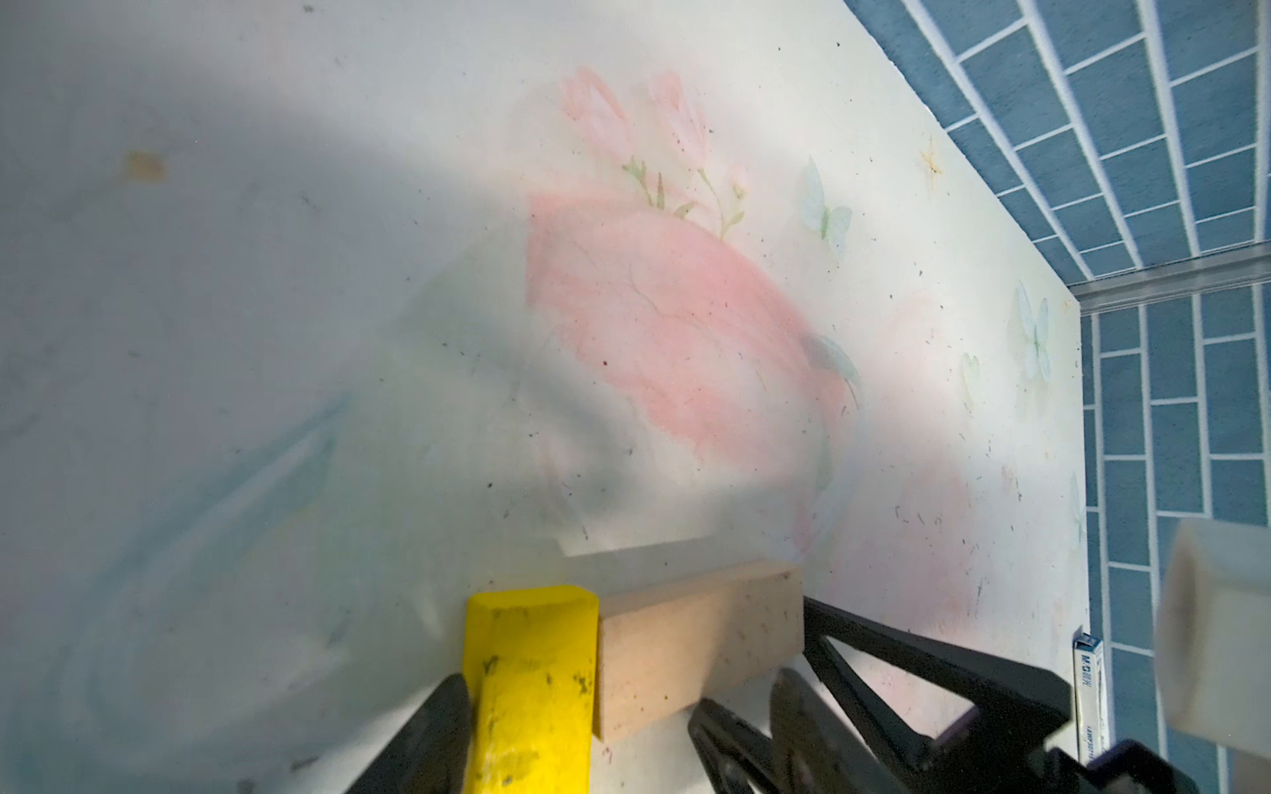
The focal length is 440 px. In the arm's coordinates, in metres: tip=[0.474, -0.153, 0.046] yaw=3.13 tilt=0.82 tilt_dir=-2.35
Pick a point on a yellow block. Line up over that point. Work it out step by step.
Yellow block: pixel (531, 630)
Spot straight below the gripper: (580, 651)
Gap right in the image ≈ -0.012 m
Gap up in the image ≈ 0.007 m
Image right, in the arm's axes = (cos(yaw), sin(yaw)) = (cos(3.13), sin(3.13)) = (-1.000, 0.012)
Image up, in the arm's axes = (-sin(yaw), cos(yaw)) = (-0.012, -1.000)
Move = gap right × image right + gap up × image up = -0.012 × (-1.000, 0.012) + 0.007 × (-0.012, -1.000) = (0.012, -0.007) m
Goal = tip + move = (0.474, -0.153) + (0.012, -0.007) = (0.486, -0.160) m
Distance to move = √(0.012² + (-0.007)²) = 0.014 m
Lined up before moving (within 0.02 m)? 0.014 < 0.02, so yes
